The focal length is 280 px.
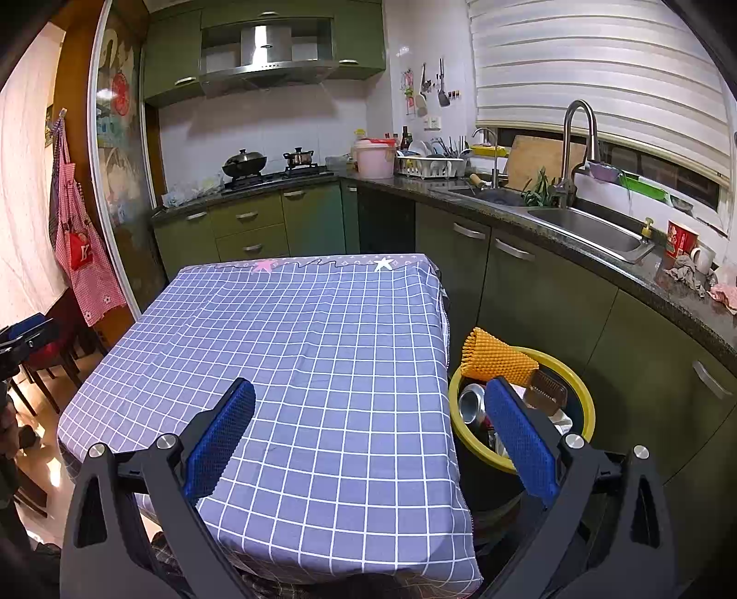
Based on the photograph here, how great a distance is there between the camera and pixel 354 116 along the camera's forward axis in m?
2.036

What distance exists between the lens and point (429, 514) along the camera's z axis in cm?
19.0

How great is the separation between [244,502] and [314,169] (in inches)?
78.67

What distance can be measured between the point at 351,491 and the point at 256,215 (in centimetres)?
173.1

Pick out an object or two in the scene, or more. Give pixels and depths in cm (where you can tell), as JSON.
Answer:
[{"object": "can", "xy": [472, 403], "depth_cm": 35.3}, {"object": "bin", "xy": [576, 392], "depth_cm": 34.0}, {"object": "orange mesh sleeve", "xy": [498, 355]}]

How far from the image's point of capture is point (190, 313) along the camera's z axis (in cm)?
49.3

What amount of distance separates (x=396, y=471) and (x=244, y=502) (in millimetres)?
149

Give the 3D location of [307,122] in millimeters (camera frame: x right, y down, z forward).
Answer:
(-475, -1463, 1915)

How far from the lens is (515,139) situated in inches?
42.16

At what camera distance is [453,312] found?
3.358ft

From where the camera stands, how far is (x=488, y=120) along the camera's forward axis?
1217 millimetres

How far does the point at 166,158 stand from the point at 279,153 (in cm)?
93.8

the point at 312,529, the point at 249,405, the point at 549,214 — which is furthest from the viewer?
the point at 549,214

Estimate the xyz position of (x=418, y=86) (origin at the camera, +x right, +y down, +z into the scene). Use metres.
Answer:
(0.356, -1.488, 1.498)

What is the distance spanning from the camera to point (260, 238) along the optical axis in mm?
1713

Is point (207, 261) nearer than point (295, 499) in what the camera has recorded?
No

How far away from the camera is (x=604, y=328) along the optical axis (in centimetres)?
46.0

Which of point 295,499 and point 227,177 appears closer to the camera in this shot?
point 295,499
